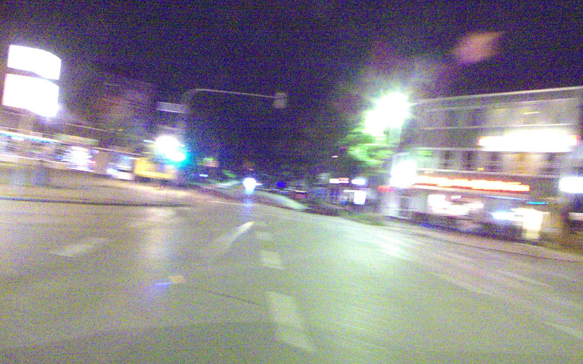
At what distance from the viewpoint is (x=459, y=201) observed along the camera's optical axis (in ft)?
98.4

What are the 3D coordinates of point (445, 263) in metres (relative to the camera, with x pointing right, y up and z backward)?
(5.08, -2.59, -10.61)

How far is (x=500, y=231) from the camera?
74.1 feet

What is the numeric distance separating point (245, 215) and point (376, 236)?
21.7 feet

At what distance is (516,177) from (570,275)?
1233cm

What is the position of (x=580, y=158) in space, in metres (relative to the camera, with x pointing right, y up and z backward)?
(20.82, 1.63, -23.51)

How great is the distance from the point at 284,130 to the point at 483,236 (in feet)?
93.0

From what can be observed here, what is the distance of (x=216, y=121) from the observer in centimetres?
4335

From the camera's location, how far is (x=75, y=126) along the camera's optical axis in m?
32.1

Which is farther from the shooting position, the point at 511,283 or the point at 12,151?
the point at 12,151

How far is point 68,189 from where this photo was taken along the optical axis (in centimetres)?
1429

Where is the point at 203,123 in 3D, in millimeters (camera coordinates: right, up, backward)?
(-11351, 7253, -41685)

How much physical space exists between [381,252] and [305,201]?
3223 cm

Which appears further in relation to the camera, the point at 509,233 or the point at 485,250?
the point at 509,233

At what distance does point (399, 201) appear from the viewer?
109 feet

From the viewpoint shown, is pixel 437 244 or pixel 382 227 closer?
pixel 437 244

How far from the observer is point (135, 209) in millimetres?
11930

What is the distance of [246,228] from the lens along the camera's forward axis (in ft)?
36.3

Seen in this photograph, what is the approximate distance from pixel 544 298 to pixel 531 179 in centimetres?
1799

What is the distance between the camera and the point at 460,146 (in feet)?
82.2

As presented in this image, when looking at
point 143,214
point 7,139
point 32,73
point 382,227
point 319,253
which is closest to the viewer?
point 319,253

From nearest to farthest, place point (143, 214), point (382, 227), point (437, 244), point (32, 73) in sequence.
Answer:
point (143, 214) → point (32, 73) → point (437, 244) → point (382, 227)

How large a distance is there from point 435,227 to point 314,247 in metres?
22.0
